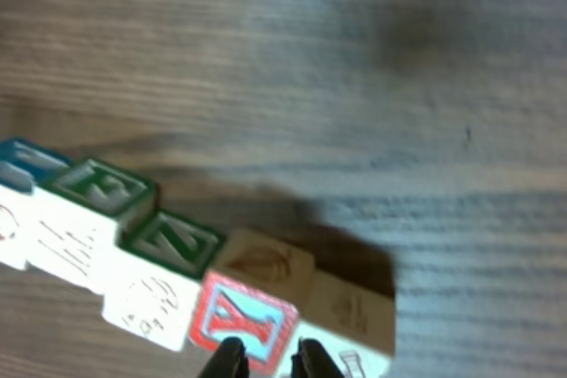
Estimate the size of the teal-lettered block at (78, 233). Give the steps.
Real span ≈ 4.2 cm
Edge pixels: (59, 277), (110, 163)
Apparent span = √((110 − 59)² + (277 − 163)²) = 125 px
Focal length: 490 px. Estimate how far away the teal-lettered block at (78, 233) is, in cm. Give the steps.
Depth = focal length × real span ÷ apparent span = 490 × 4.2 ÷ 125 = 16.5 cm
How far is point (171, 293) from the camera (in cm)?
15.1
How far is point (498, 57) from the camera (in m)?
0.131
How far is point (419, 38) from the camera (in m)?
0.134
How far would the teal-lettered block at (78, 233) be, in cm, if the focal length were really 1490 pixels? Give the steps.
Depth = focal length × real span ÷ apparent span = 1490 × 4.2 ÷ 125 = 50.1 cm
